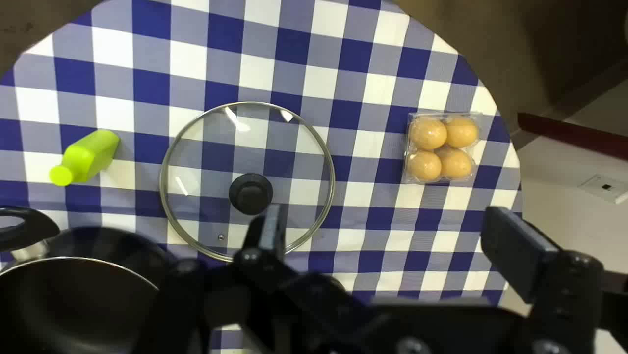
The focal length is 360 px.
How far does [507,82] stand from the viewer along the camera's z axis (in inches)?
52.27

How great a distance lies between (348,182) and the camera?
55.0 centimetres

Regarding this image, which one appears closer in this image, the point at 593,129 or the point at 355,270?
the point at 355,270

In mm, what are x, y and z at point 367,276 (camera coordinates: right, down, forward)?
(92, 171, 621)

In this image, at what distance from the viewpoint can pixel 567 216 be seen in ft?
3.360

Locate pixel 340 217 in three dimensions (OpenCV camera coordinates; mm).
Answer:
(43, 63, 571)

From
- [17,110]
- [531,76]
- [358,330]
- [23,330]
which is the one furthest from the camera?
[531,76]

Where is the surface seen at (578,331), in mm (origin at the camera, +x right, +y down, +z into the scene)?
(58, 34, 79)

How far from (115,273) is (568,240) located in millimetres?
1082

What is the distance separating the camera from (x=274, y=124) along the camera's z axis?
494mm

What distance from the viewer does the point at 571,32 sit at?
50.95 inches

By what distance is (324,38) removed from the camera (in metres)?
0.468

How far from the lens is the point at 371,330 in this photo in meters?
0.077

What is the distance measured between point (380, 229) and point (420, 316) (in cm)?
51.1

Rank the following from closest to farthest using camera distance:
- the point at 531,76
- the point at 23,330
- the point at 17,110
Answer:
the point at 17,110 → the point at 23,330 → the point at 531,76

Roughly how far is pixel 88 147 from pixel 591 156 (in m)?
1.307

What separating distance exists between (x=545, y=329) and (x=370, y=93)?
1.486 feet

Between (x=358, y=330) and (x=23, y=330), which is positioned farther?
(x=23, y=330)

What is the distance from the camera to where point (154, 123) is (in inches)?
18.68

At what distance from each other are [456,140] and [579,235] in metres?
0.733

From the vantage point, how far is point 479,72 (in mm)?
1295

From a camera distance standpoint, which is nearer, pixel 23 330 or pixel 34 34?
pixel 23 330

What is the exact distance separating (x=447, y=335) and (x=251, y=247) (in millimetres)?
67
